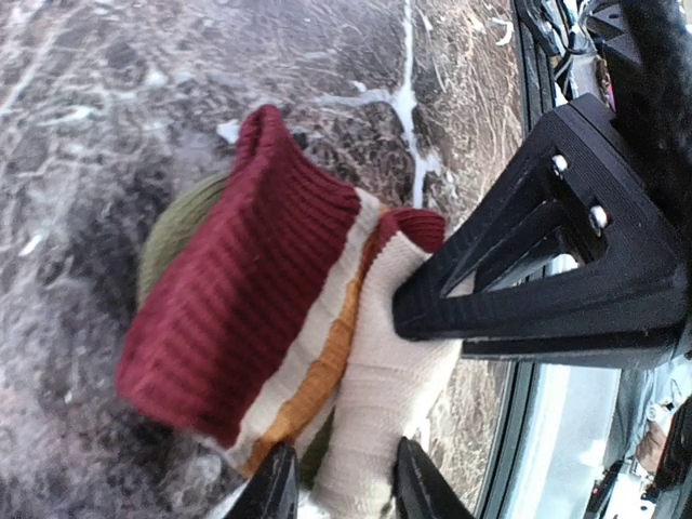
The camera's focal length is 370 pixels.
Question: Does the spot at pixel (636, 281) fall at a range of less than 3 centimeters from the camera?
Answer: no

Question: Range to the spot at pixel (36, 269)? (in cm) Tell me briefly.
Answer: 6 centimeters from the camera.

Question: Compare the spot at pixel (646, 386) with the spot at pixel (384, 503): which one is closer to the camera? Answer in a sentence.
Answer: I'd say the spot at pixel (384, 503).

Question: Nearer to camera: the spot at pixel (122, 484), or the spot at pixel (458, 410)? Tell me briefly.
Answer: the spot at pixel (122, 484)

